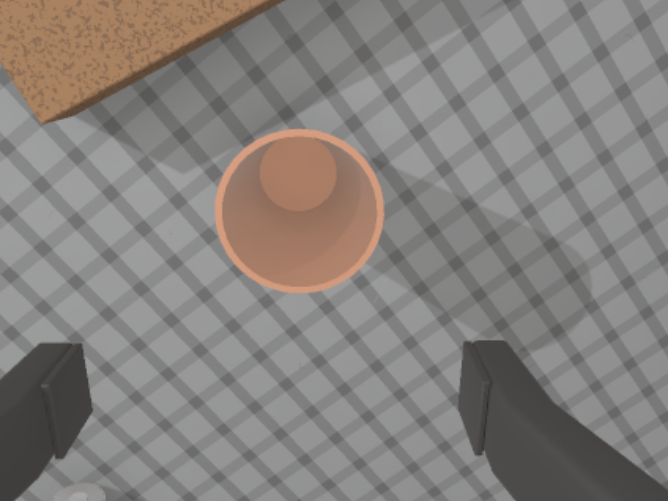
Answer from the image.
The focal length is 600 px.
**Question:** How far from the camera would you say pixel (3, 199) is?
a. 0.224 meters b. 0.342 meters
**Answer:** b. 0.342 meters

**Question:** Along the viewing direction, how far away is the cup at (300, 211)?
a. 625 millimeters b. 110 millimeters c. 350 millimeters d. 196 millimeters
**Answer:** c. 350 millimeters

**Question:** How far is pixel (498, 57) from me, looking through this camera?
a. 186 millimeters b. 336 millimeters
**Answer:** b. 336 millimeters

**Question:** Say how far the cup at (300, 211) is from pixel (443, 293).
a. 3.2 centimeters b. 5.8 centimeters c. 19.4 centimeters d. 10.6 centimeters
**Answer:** d. 10.6 centimeters

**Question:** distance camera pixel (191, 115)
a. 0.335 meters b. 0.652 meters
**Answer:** a. 0.335 meters

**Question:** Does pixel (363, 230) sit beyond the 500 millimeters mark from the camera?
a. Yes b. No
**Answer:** b. No

